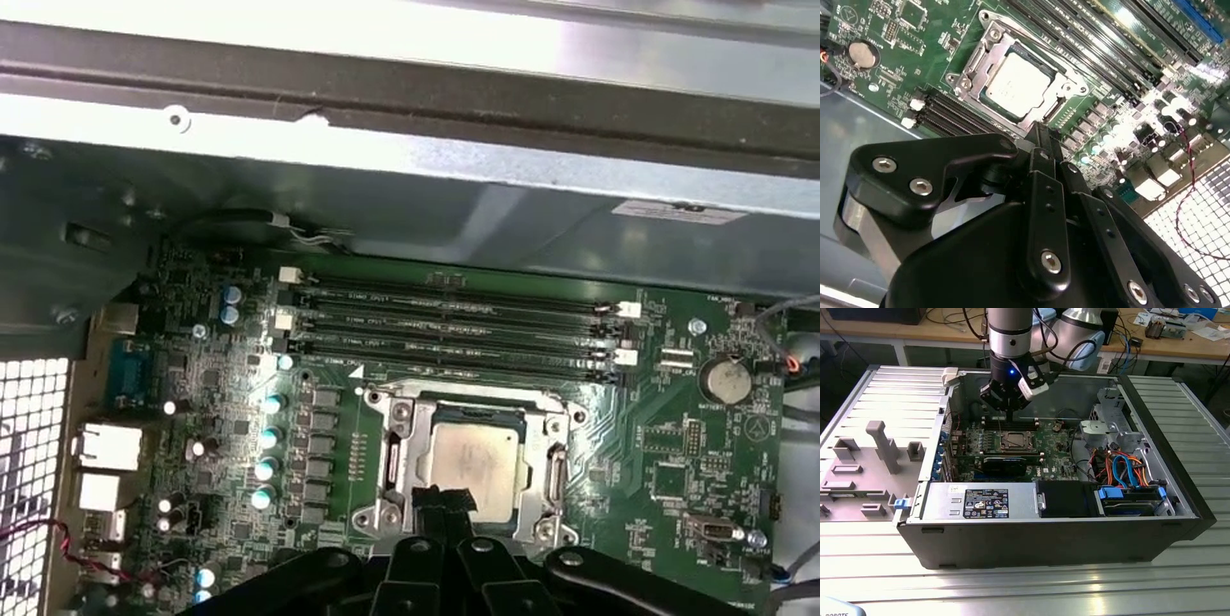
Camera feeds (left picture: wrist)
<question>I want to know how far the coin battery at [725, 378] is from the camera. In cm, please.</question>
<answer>22.8 cm</answer>
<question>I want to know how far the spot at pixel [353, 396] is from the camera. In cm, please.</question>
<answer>23.0 cm</answer>
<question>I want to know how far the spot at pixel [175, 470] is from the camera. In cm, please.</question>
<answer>22.7 cm</answer>
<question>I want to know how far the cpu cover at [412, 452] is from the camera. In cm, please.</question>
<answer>22.3 cm</answer>
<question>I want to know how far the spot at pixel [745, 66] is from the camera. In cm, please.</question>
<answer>26.6 cm</answer>
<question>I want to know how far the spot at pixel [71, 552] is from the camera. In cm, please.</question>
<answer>20.2 cm</answer>
